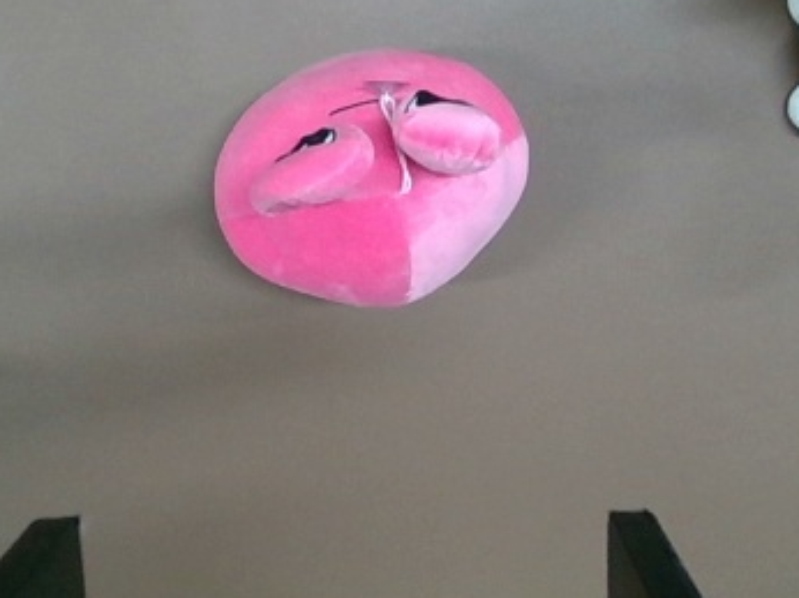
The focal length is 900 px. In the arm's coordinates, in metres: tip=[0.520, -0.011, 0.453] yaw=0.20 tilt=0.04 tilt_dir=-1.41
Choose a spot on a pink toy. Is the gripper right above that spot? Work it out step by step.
Pink toy: pixel (366, 178)
Where the gripper would land: (379, 225)
Offset right in the image ≈ -0.007 m
Offset up in the image ≈ 0.027 m
Image right, in the arm's axes = (cos(yaw), sin(yaw)) = (cos(0.20), sin(0.20)) = (0.980, 0.199)
Image up, in the arm's axes = (-sin(yaw), cos(yaw)) = (-0.199, 0.980)
Move = offset right * image right + offset up * image up = -0.007 * (0.980, 0.199) + 0.027 * (-0.199, 0.980) = (-0.012, 0.025) m
Target = tip + move = (0.520, -0.011) + (-0.012, 0.025) = (0.508, 0.014) m
Length of the move = sqrt((-0.012)^2 + 0.025^2) = 0.028 m
Lined up (within 0.02 m)? 0.028 >= 0.02, so no
